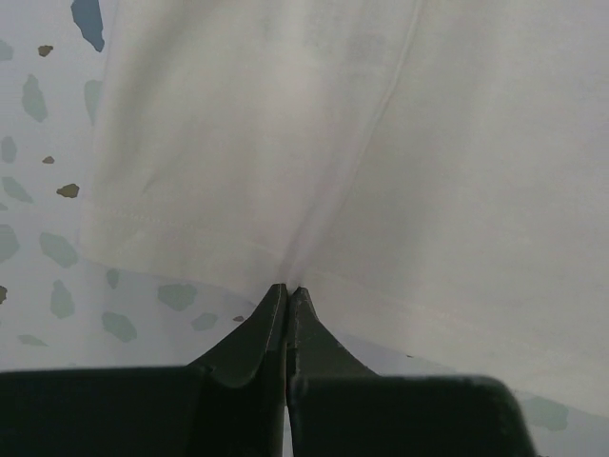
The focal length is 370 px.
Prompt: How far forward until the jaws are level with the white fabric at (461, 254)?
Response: Roughly 1.5 centimeters

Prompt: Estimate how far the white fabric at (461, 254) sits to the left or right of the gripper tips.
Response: Right: 7.2 centimeters

